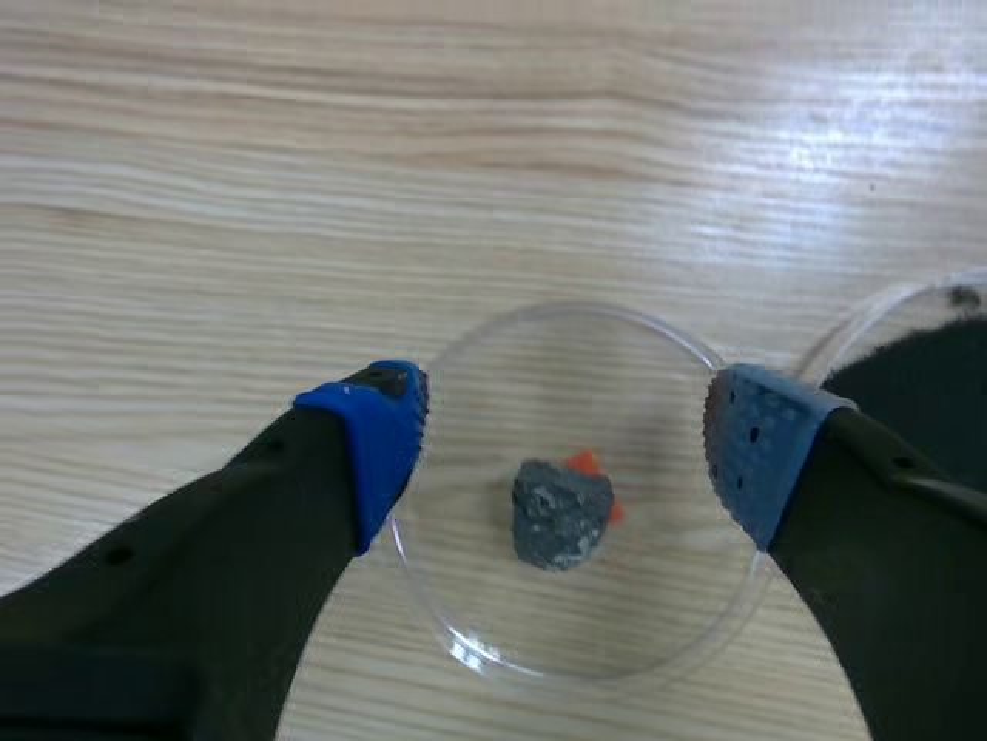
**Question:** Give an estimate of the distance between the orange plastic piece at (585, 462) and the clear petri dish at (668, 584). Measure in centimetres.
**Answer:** 3.7

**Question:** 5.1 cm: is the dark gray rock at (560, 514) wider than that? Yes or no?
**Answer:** No.

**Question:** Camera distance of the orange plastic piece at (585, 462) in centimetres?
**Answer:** 15.3

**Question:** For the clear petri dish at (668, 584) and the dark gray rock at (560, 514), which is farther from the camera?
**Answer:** clear petri dish

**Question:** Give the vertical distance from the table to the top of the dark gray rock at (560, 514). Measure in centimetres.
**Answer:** 2.5

